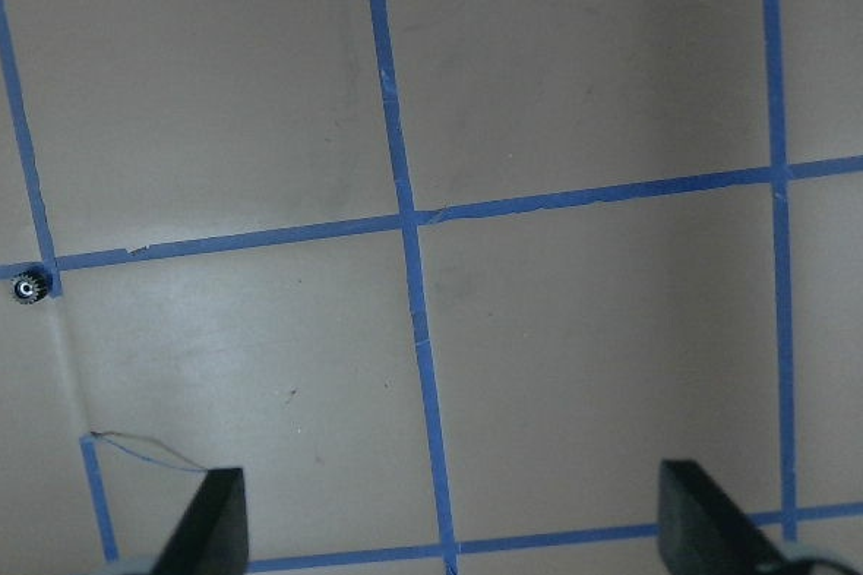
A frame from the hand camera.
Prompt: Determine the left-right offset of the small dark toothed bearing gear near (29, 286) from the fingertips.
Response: Left: 26.0 cm

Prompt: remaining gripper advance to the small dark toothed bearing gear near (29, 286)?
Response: About 29.7 cm

